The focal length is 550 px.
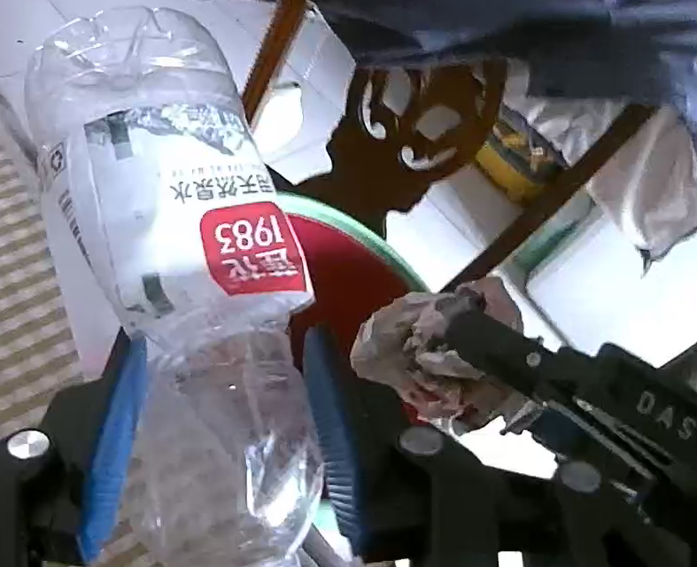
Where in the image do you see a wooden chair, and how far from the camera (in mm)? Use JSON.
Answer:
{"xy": [418, 126], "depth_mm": 591}

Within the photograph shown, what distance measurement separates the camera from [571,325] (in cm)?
162.6

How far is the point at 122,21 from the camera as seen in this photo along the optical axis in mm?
129

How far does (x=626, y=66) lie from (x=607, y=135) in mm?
108

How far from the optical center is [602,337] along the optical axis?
1.587 m

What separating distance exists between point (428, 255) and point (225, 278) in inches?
57.06

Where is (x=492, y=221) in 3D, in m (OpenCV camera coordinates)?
(0.486, -0.194, 1.775)

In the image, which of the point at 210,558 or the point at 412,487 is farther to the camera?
the point at 210,558

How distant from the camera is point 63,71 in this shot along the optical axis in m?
0.120

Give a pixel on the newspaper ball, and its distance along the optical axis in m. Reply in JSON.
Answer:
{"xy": [418, 347], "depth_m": 0.209}

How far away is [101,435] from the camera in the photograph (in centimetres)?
7.9

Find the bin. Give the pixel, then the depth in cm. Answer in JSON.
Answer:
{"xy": [347, 250], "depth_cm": 45.1}

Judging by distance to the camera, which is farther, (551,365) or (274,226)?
(551,365)

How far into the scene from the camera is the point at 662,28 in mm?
397

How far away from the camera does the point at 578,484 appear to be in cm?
7.8

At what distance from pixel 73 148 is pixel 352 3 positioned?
0.472 meters

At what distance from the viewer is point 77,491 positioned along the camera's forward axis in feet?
0.224

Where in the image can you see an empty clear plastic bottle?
(179, 214)

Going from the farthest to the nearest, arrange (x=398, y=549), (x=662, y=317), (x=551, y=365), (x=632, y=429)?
(x=662, y=317) → (x=551, y=365) → (x=632, y=429) → (x=398, y=549)

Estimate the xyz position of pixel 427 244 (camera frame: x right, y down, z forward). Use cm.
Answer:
(22.8, -10.6, 156.1)

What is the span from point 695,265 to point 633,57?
47.62 inches
